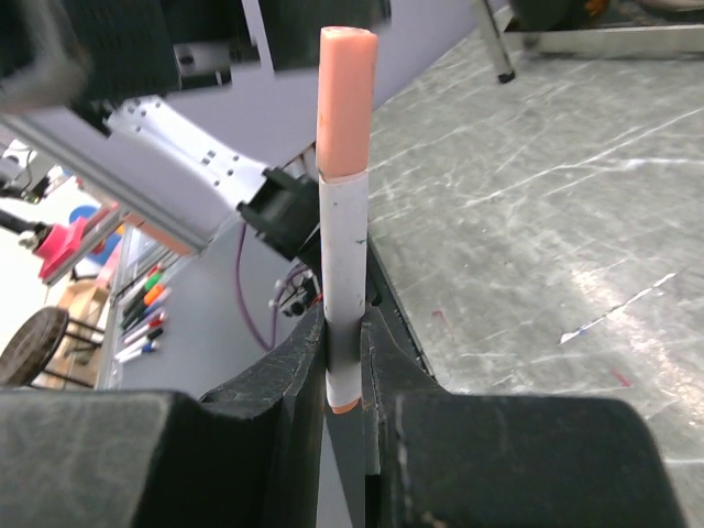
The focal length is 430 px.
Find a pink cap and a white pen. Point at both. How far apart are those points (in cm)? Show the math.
Pink cap: at (347, 99), depth ≈ 9.1 cm
White pen: at (343, 265), depth ≈ 11.5 cm
Gap across the image ≈ 3.5 cm
Depth gap = 11.5 - 9.1 = 2.4 cm
Distance = sqrt(gap across the image^2 + depth gap^2) = sqrt(3.5^2 + 2.4^2) = 4.2 cm
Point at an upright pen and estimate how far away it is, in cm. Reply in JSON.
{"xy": [342, 231], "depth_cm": 10.9}
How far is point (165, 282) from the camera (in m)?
0.833
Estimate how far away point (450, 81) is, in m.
0.638
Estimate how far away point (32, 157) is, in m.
0.793
